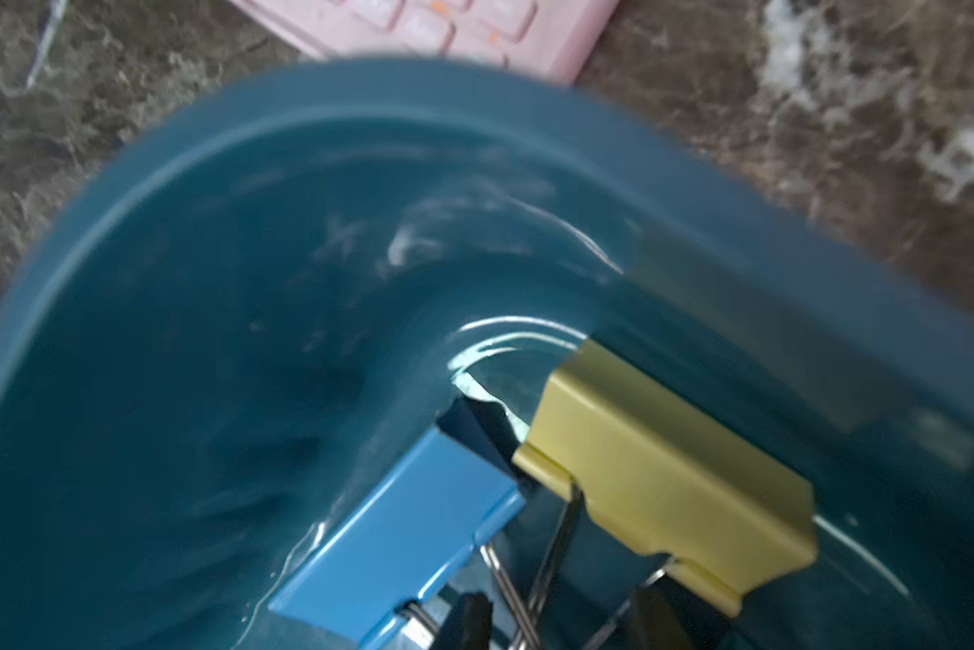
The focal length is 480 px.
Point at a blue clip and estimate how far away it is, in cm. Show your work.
Pixel: (449, 497)
Edges: (324, 628), (496, 446)
Size in the image = sqrt((496 - 324)**2 + (628 - 446)**2) = 250 px
True size ~ 5.0 cm
Depth = focal length * true size / size in the image = 480 * 5.0 / 250 = 9.6 cm
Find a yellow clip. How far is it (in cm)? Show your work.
Pixel: (685, 491)
Edges: (629, 547), (715, 420)
Size in the image = sqrt((715 - 629)**2 + (547 - 420)**2) = 153 px
True size ~ 2.9 cm
Depth = focal length * true size / size in the image = 480 * 2.9 / 153 = 9.1 cm
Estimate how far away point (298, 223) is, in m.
0.060
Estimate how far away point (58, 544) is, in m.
0.066
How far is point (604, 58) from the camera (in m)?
0.105
